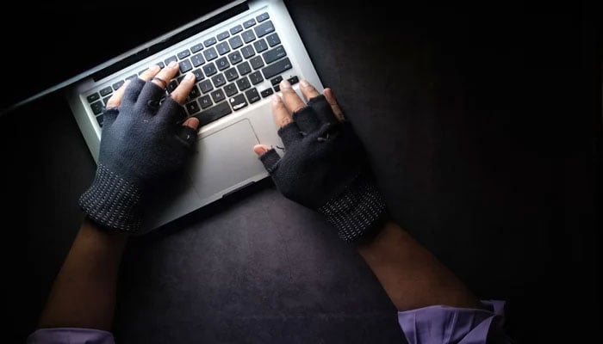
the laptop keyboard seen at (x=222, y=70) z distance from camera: 61.5 cm
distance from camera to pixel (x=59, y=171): 66.3 cm
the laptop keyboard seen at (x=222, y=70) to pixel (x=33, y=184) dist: 32.0 cm
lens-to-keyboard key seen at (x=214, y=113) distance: 61.8 cm
